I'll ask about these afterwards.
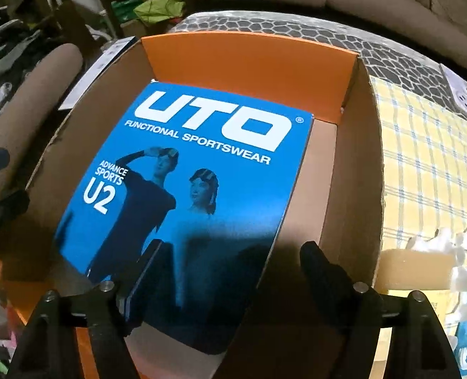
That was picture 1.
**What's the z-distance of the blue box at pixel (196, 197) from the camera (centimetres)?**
about 13.8 cm

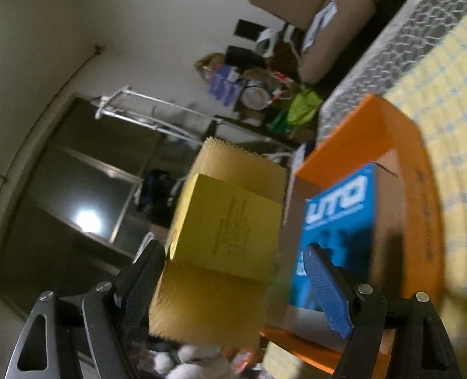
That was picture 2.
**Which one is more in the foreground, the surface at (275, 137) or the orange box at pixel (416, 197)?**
the orange box at pixel (416, 197)

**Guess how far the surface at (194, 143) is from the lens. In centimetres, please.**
about 134.8 cm

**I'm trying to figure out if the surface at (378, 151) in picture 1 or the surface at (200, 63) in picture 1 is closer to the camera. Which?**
the surface at (378, 151) in picture 1

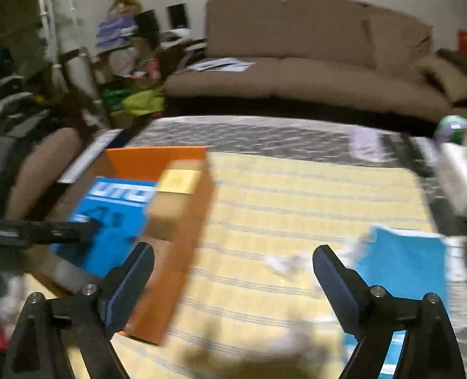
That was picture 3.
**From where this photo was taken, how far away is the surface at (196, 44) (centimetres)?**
about 133.0 cm

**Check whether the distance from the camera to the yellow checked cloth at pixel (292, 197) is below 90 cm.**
yes

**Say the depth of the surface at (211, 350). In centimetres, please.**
about 20.9 cm

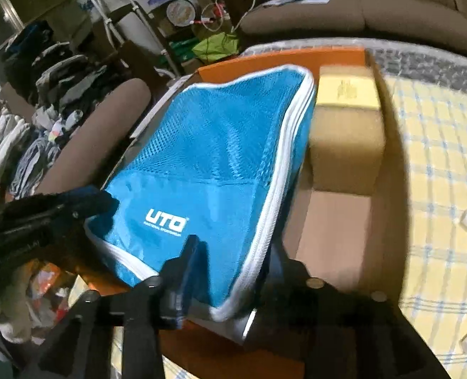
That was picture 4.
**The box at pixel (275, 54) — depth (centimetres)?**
about 21.8 cm

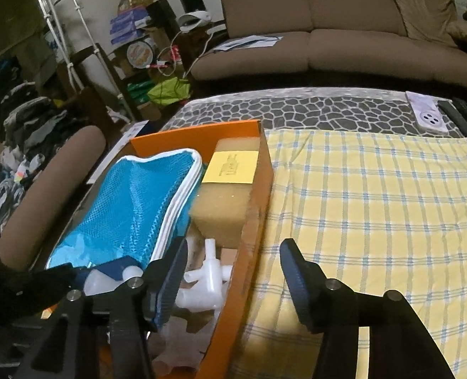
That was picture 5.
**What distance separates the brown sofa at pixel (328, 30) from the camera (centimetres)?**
about 92.0 cm

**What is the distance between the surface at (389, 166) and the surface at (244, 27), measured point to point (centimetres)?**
about 141.0 cm

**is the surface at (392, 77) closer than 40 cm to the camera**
no

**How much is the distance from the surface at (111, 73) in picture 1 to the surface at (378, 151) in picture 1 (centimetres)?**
about 25.0 cm

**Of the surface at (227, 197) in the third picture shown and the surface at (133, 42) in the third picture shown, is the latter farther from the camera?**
yes

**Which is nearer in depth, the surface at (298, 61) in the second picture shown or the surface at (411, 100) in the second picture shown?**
the surface at (411, 100) in the second picture shown

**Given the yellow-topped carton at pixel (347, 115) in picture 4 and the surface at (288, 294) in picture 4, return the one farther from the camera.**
the yellow-topped carton at pixel (347, 115) in picture 4

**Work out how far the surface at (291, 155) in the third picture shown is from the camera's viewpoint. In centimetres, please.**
about 46.1 cm

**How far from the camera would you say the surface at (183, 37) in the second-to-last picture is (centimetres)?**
about 130.6 cm

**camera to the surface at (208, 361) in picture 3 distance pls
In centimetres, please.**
about 19.8 cm

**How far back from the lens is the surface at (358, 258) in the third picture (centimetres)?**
about 25.9 cm

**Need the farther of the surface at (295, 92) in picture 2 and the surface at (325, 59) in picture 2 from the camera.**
the surface at (295, 92) in picture 2

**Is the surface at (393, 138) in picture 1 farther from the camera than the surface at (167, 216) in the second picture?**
no

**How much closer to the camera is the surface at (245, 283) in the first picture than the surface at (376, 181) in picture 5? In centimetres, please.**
14.1 cm

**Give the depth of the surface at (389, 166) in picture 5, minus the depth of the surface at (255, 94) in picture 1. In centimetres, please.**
4.4 cm

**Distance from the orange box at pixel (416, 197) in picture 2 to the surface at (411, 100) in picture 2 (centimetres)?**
about 18.4 cm

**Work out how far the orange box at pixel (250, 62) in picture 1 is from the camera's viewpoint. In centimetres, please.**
about 18.8 cm

